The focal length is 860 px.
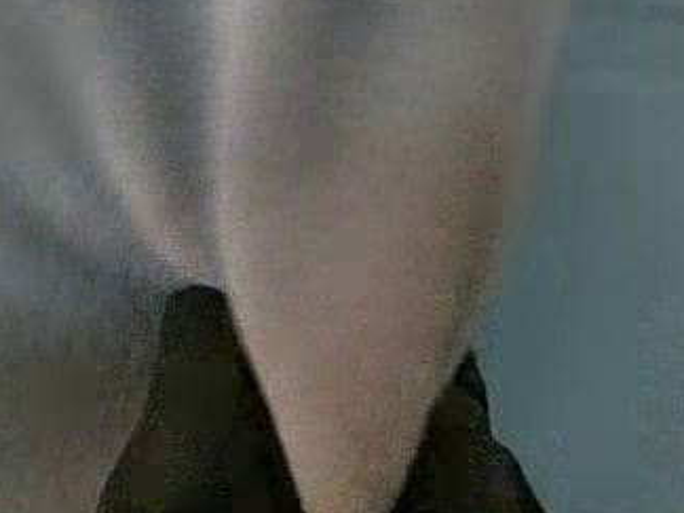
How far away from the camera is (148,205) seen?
8.1cm

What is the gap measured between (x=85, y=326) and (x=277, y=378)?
0.116ft

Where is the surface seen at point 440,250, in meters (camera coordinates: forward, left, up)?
(0.066, -0.007, 0.000)

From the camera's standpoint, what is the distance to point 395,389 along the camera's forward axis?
0.06 meters

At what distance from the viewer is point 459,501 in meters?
0.06

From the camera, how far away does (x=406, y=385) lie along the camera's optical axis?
0.06 m

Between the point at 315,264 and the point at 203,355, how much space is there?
1.2 cm

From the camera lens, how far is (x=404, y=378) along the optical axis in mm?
65

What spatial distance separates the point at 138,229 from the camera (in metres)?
0.08

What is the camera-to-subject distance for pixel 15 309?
9.1 cm

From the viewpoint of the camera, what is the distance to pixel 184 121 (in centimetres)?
7.5

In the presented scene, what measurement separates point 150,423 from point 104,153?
2.9cm

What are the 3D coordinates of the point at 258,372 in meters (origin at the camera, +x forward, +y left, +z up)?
(0.066, 0.007, -0.009)

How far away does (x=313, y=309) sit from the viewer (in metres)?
0.07

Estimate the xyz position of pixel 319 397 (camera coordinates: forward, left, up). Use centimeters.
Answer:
(6.4, 0.2, -1.1)
